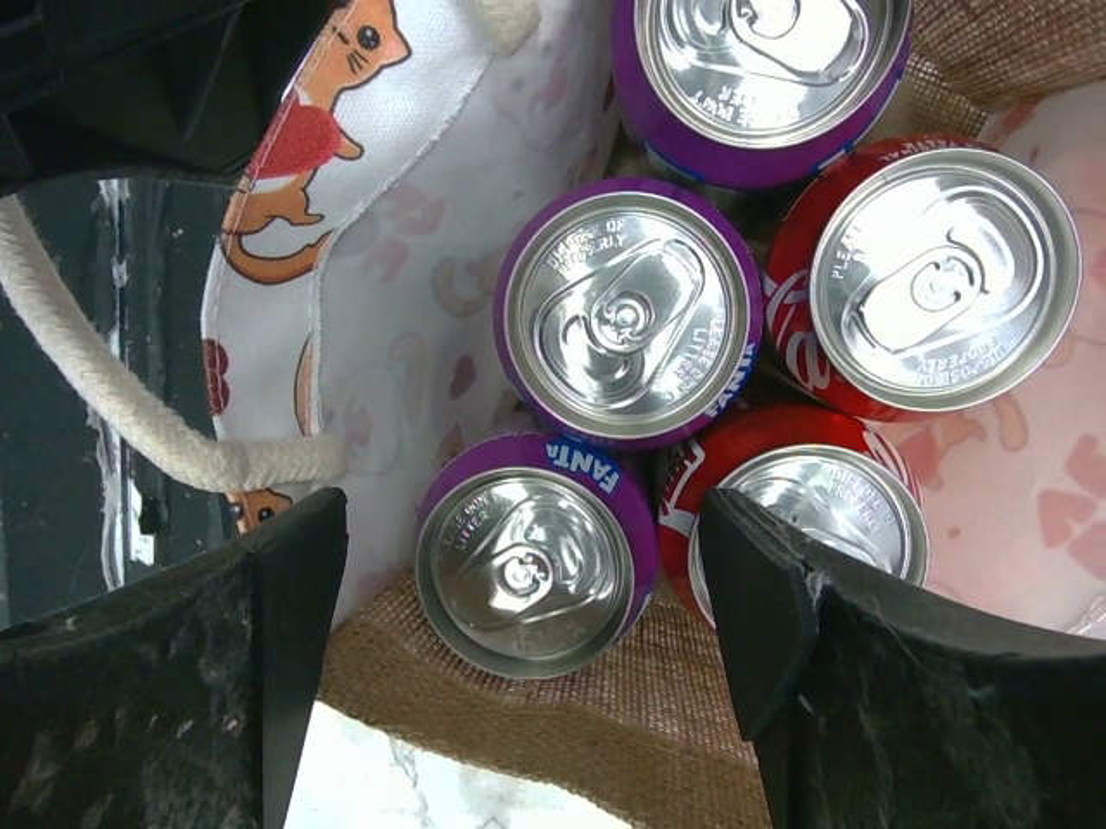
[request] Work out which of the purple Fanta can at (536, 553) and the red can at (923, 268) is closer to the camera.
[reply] Closer: the red can
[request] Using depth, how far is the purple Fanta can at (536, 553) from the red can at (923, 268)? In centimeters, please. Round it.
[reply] It comes to 11 centimeters.
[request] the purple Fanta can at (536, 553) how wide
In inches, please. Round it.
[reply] That'd be about 2 inches.
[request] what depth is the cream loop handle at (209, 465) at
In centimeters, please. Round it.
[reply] Looks like 13 centimeters.
